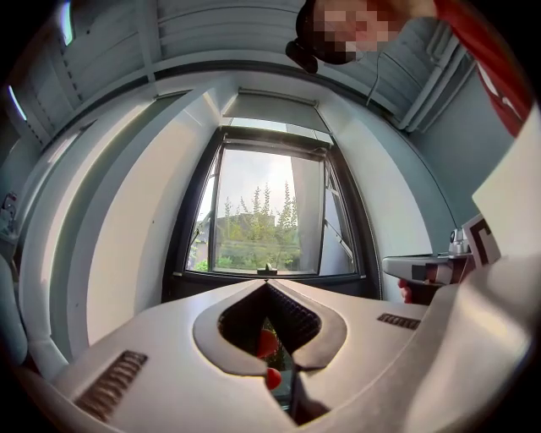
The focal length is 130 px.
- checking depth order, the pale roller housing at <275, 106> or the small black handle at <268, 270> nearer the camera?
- The small black handle
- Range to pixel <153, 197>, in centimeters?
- Roughly 24.7 cm
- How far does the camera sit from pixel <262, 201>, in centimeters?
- Roughly 76.4 cm
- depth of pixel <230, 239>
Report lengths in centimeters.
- Roughly 73.0 cm
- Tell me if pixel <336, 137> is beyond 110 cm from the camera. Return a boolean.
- False
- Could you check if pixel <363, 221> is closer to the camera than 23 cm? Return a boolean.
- False
